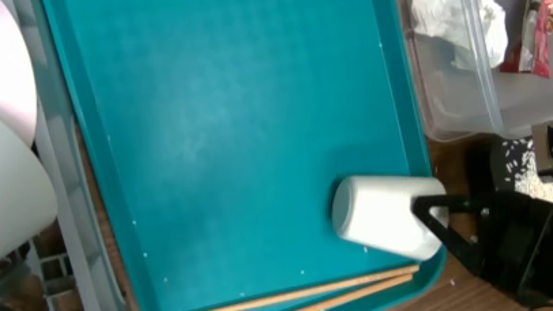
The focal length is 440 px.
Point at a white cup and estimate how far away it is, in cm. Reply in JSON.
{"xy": [375, 221], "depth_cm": 38.2}
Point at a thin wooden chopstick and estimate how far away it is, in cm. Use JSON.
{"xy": [387, 284], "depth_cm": 45.1}
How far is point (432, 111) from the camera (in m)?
0.450
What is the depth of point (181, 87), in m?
0.387
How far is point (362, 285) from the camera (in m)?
0.446
